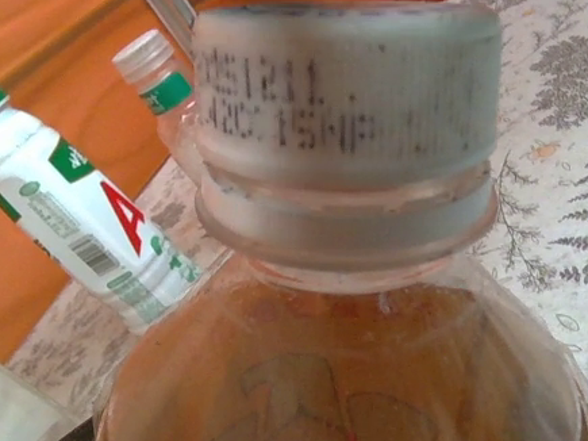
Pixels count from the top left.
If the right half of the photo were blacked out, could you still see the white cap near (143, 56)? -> yes
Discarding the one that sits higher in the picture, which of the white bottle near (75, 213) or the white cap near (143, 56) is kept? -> the white bottle
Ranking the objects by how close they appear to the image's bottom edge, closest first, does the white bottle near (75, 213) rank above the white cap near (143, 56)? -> yes
